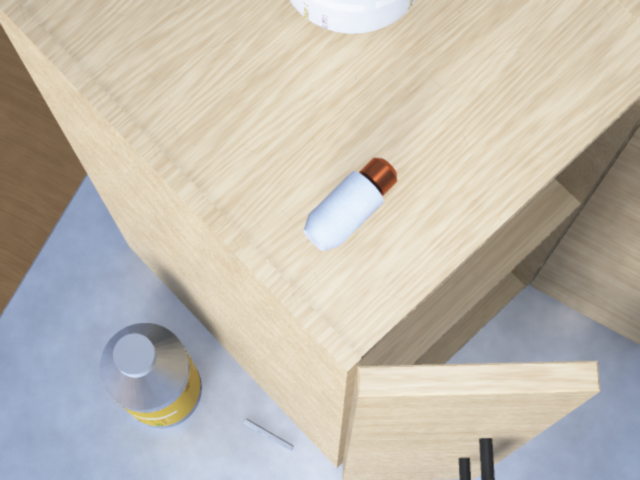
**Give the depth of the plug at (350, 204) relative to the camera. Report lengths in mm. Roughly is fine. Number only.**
571

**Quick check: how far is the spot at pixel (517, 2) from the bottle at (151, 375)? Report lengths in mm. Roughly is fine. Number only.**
433

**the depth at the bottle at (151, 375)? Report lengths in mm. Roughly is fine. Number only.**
922

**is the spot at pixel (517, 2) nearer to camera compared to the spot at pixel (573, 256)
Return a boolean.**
true

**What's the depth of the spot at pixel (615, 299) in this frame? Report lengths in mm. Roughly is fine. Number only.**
998

